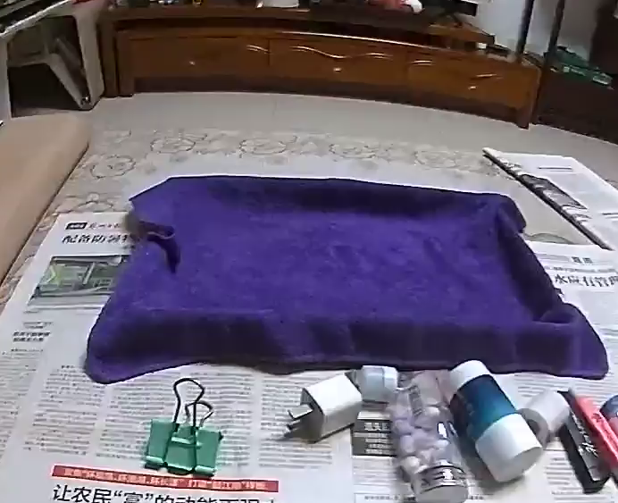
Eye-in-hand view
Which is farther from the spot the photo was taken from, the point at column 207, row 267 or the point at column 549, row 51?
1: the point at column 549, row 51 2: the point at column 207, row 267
1
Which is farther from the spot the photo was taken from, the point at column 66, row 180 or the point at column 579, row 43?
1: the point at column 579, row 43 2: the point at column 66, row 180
1
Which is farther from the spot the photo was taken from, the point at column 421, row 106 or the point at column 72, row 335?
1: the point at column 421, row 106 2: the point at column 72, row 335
1
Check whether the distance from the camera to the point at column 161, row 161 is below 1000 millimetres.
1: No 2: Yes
2
